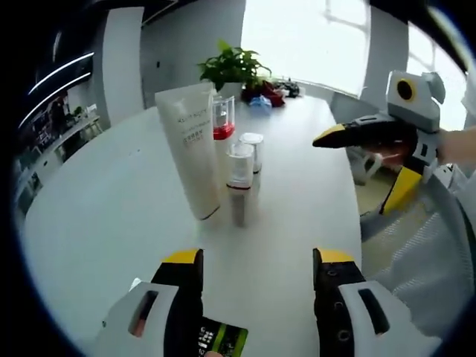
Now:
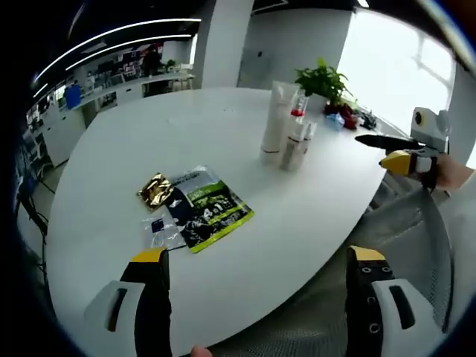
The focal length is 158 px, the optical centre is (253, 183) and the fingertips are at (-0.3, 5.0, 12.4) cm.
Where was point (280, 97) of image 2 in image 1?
[183, 121]
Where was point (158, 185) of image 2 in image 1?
out of view
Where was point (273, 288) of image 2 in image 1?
out of view
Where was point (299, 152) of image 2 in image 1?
[253, 200]
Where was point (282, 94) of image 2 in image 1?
[186, 112]
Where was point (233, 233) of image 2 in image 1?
out of view
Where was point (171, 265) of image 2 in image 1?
out of view
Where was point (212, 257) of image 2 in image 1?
out of view
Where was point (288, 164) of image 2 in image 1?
[245, 220]
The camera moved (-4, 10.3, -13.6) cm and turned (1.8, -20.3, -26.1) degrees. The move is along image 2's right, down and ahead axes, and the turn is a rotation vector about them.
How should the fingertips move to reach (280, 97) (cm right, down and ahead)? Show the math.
Match in image 1: (183, 121)
Lens distortion: too large to triangulate
Estimated depth ≈ 25.5 cm
Right of the camera ≈ 4.8 cm
Down from the camera ≈ -15.8 cm
From the fingertips = (right, down, depth) - fingertips = (4.8, -15.8, 25.5) - (-0.3, 5.0, 12.4) = (5.1, -20.8, 13.1) cm
Is that point where the fingertips would close? no
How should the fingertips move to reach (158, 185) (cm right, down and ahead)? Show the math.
Match in image 1: out of view, so can't triangulate
Estimated depth ≈ 25.1 cm
Right of the camera ≈ -17.6 cm
Down from the camera ≈ 0.4 cm
From the fingertips = (right, down, depth) - fingertips = (-17.6, 0.4, 25.1) - (-0.3, 5.0, 12.4) = (-17.3, -4.6, 12.7) cm
Is that point where the fingertips would close? no
